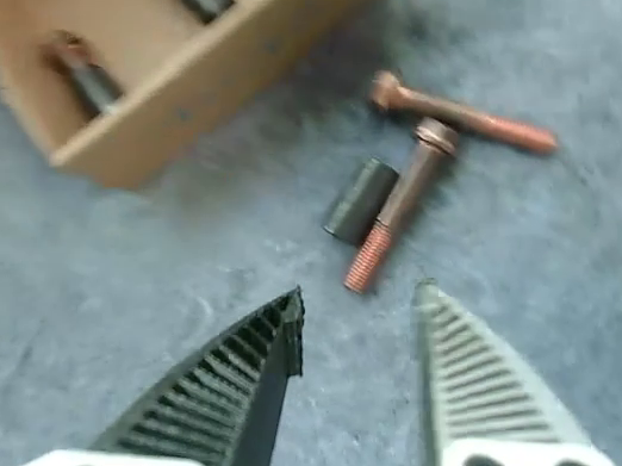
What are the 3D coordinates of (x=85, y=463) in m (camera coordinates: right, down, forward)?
(-0.031, 0.032, 0.078)

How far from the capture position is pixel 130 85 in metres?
0.261

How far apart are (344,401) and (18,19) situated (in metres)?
0.241

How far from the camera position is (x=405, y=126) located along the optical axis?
224 mm

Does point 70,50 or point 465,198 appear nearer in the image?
point 465,198

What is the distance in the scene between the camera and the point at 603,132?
20.1 cm

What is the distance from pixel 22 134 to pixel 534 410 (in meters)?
0.273

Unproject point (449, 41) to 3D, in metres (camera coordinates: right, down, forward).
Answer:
(0.058, -0.081, 0.223)

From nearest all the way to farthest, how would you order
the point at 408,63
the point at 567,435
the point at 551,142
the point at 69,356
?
the point at 567,435
the point at 551,142
the point at 408,63
the point at 69,356

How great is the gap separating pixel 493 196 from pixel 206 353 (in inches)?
5.70

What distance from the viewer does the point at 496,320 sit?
0.205 meters

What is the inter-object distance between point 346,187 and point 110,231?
116 millimetres

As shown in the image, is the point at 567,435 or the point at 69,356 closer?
the point at 567,435

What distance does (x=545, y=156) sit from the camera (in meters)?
0.206

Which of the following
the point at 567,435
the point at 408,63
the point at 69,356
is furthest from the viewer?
the point at 69,356

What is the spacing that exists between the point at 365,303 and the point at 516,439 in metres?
0.138

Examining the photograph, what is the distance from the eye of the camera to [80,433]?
247mm

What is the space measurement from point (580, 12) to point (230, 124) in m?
0.154

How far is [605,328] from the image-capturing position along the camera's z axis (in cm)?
19.4

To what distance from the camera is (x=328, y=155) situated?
9.11 inches

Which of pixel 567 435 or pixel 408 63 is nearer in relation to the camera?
pixel 567 435

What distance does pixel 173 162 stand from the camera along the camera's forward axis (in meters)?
0.251

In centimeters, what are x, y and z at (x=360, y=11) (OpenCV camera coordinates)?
(2.2, -9.8, 23.6)
